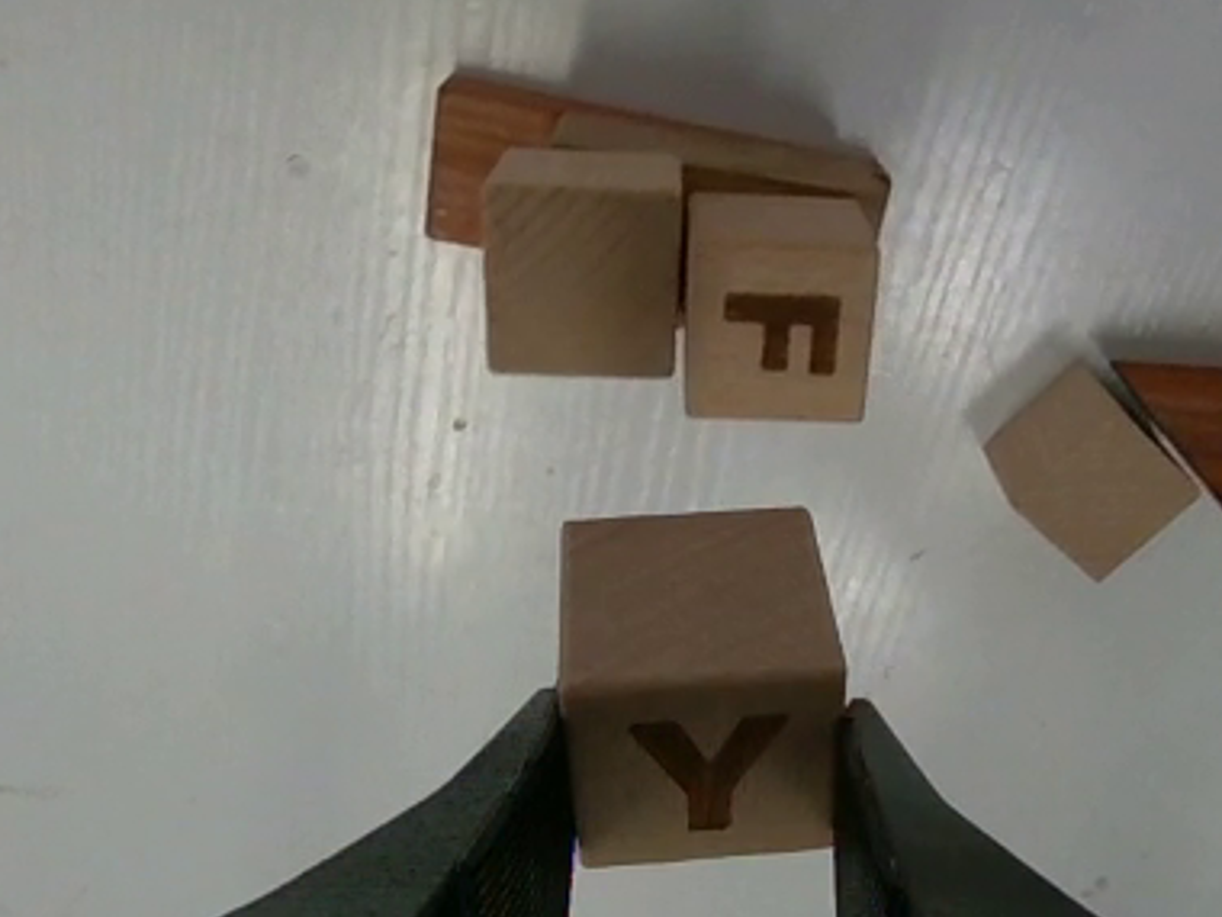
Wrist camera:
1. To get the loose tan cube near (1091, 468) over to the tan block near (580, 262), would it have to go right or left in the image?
left
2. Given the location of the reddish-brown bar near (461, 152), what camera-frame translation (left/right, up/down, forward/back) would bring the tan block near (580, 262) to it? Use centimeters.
left by 3.0, then up by 3.3, then forward by 4.8
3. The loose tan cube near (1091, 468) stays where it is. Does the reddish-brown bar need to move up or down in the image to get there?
down
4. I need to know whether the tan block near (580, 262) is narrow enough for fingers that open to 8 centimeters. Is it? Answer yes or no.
yes
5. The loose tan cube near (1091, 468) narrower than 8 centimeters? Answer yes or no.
yes
